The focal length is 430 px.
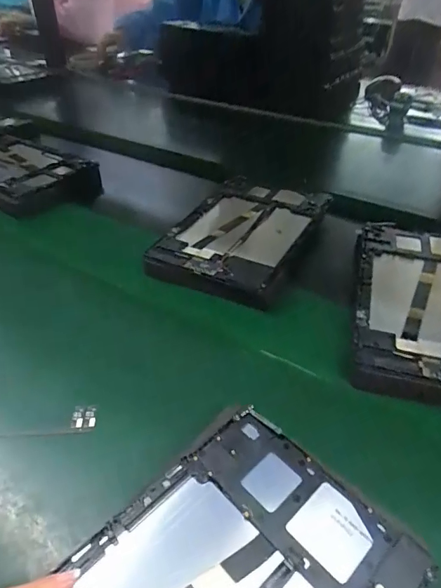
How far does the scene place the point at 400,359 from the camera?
0.363m

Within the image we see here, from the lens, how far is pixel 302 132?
103.2 cm

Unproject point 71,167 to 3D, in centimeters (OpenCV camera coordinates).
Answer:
(-23.3, -19.8, 66.9)

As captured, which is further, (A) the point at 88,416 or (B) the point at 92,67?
(B) the point at 92,67

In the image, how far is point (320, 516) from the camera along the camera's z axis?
26.2 cm

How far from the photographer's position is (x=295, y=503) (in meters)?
0.267

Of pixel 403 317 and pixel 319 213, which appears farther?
pixel 319 213

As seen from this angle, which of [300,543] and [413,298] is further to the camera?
[413,298]

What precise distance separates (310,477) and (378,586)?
0.067 m

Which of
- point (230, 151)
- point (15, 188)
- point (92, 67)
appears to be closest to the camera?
point (15, 188)

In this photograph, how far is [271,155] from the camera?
103.2 centimetres

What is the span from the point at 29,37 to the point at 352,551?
217.2cm

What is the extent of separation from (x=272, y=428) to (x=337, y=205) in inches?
16.31

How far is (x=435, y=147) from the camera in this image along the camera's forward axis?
2.890 feet

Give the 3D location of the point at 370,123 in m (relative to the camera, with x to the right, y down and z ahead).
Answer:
(0.322, -0.366, 0.922)

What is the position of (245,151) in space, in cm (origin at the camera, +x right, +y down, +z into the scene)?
(5.9, -33.6, 101.5)

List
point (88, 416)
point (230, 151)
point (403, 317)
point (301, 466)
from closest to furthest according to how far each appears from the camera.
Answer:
point (301, 466), point (88, 416), point (403, 317), point (230, 151)

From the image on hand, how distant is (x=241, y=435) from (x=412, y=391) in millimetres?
156

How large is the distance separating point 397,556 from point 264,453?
9.5cm

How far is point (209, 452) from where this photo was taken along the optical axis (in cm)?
29.2

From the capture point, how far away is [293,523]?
0.258 metres

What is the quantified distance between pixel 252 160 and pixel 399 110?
0.327m

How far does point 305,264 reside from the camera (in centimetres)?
49.5
